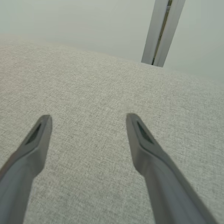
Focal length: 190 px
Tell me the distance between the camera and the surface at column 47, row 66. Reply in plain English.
Seen from the camera, the surface at column 47, row 66 lies at a depth of 0.281 m.

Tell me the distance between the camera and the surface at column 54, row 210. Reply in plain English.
Seen from the camera, the surface at column 54, row 210 lies at a depth of 0.127 m.

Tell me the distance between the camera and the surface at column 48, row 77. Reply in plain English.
Seen from the camera, the surface at column 48, row 77 lies at a depth of 0.254 m.

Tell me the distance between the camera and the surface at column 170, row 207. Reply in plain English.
Seen from the camera, the surface at column 170, row 207 lies at a depth of 0.065 m.

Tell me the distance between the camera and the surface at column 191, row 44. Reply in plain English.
Seen from the camera, the surface at column 191, row 44 lies at a depth of 0.582 m.

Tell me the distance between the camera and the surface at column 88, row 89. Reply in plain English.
Seen from the camera, the surface at column 88, row 89 lies at a depth of 0.242 m.

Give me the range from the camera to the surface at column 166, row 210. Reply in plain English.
From the viewpoint of this photo, the surface at column 166, row 210 is 0.066 m away.

